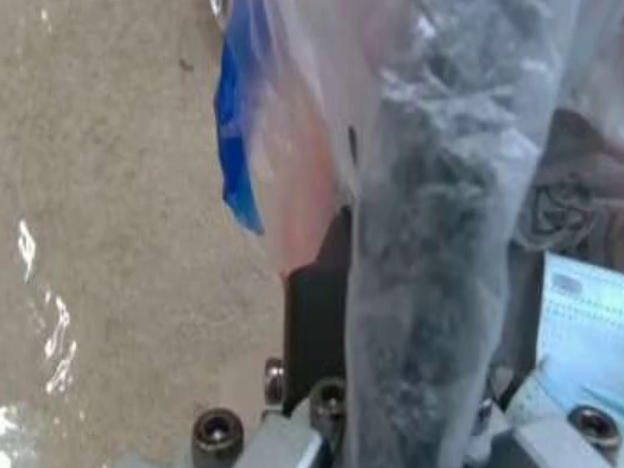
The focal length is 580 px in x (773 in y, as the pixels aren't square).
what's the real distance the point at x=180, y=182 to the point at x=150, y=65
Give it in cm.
7.6 cm
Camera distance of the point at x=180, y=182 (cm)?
45.2 cm
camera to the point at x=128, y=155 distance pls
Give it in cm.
44.6 cm
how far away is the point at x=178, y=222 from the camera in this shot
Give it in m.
0.446 m
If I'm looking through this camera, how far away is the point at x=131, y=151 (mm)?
447 mm
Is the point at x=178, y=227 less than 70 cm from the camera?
yes
